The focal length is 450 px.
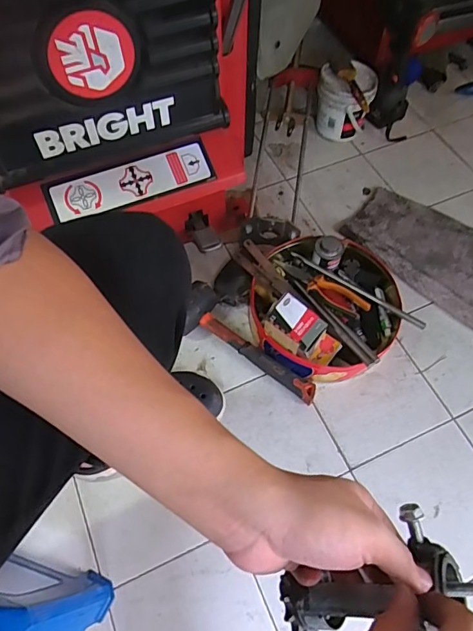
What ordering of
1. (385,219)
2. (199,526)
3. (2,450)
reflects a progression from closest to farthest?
(199,526) → (2,450) → (385,219)

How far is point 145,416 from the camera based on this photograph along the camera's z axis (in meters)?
0.239

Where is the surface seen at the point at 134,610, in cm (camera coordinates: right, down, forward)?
(-13.9, 40.2, 61.5)

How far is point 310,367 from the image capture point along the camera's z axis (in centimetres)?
72.8

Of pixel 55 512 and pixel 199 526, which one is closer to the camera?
pixel 199 526

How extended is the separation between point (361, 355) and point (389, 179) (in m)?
0.482

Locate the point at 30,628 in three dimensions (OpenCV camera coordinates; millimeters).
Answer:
(-202, 307, 442)

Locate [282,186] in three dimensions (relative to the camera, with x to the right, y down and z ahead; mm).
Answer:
(102, -285, 999)

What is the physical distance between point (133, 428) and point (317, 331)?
520 mm

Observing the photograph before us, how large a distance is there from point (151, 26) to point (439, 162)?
2.520 feet

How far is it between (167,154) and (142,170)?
0.045 metres

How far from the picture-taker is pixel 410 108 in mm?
1111

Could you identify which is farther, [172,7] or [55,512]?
[55,512]

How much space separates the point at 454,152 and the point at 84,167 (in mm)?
863

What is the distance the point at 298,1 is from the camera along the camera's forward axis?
2.759ft

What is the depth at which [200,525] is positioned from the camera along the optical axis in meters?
0.241

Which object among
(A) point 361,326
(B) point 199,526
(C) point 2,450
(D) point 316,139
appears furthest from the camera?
(D) point 316,139

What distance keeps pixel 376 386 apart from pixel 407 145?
61.9 centimetres

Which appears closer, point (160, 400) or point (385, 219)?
point (160, 400)

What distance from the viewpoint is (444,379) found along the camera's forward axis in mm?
783

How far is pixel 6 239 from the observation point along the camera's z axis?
243 millimetres

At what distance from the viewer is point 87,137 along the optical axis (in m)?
0.604

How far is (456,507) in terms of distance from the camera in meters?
0.683
